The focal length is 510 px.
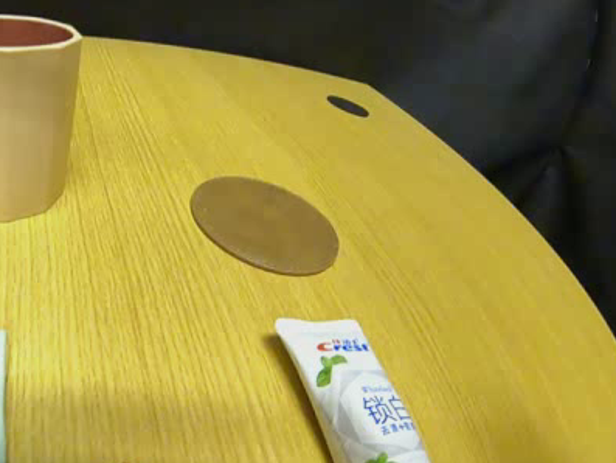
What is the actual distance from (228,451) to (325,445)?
4.3cm

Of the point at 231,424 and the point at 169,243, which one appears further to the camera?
the point at 169,243

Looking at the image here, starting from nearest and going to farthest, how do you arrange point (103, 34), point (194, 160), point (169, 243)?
point (169, 243), point (194, 160), point (103, 34)

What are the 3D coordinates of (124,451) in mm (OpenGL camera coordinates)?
(-55, -84, -143)

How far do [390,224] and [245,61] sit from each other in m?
0.371

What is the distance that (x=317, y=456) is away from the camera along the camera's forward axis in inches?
7.04

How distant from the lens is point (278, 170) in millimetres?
365

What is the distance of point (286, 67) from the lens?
2.166ft

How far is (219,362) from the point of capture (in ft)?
0.639

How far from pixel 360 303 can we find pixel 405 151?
314 mm

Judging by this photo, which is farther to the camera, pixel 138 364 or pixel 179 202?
pixel 179 202

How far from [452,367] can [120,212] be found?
207 mm

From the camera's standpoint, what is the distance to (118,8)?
0.520 metres

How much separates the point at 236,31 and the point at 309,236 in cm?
43.9

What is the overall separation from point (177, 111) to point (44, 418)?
1.048ft

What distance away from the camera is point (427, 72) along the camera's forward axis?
0.756 meters

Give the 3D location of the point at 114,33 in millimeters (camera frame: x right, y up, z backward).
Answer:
(-208, 282, -541)

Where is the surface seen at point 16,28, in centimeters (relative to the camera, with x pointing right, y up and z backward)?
(-13.1, 12.3, -20.3)

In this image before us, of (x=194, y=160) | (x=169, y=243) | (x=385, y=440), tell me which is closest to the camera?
(x=385, y=440)

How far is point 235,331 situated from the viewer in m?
0.213

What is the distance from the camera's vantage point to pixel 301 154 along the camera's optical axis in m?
0.410

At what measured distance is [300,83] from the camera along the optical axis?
616 mm

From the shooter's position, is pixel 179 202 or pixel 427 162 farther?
pixel 427 162
